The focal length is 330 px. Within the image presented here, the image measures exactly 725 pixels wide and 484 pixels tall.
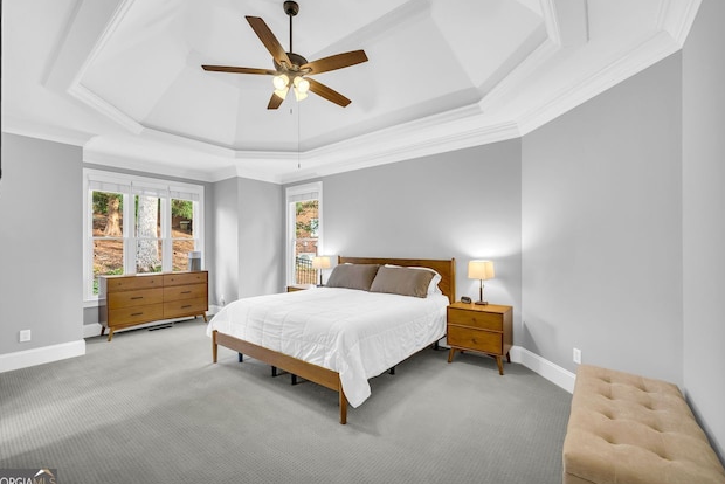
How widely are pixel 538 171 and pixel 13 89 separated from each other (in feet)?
16.3

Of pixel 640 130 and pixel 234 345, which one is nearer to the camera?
pixel 640 130

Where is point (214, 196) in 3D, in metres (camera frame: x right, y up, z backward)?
(-2.80, 0.85, -6.22)

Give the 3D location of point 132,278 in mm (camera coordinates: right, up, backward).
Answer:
(-3292, -528, -4692)

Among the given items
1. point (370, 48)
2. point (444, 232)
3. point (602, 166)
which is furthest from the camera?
point (444, 232)

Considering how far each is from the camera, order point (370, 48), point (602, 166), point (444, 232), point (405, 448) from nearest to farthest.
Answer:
1. point (405, 448)
2. point (602, 166)
3. point (370, 48)
4. point (444, 232)

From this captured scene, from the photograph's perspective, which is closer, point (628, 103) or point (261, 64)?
point (628, 103)

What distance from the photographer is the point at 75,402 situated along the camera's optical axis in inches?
108

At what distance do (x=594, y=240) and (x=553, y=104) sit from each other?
1.31m

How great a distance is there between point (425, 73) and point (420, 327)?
8.48 ft

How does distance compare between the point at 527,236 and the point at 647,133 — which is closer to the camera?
the point at 647,133

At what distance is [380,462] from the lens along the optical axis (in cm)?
202

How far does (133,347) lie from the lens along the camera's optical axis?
4.18m

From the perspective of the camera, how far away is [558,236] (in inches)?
126

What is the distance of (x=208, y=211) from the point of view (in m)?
6.17

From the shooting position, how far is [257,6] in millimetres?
2794

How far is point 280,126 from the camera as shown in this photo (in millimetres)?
4694

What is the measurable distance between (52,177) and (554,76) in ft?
17.4

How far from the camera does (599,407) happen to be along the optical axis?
5.62 feet

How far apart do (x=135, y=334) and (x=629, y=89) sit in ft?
20.6

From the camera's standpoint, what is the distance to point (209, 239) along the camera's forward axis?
243 inches

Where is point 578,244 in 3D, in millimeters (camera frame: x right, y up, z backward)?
(1902, -27, -2966)

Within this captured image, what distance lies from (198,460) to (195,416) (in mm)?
567
